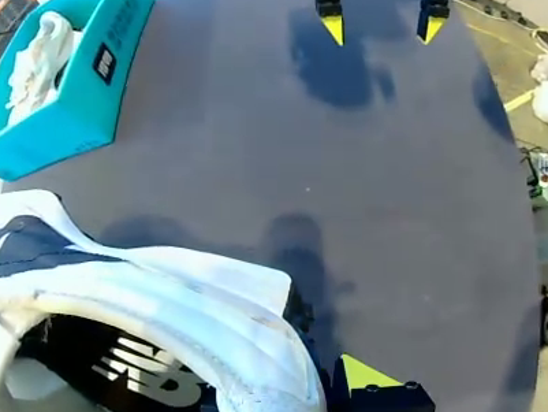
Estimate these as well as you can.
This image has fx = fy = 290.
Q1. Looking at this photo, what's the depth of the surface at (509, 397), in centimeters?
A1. approx. 25.9 cm

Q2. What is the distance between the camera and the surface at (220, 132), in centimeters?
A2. approx. 37.9 cm

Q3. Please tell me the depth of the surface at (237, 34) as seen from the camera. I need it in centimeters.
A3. approx. 42.4 cm

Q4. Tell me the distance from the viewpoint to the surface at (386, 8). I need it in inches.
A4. approx. 16.9 in

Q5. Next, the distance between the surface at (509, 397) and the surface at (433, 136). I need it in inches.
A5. approx. 16.9 in

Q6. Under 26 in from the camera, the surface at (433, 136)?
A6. yes

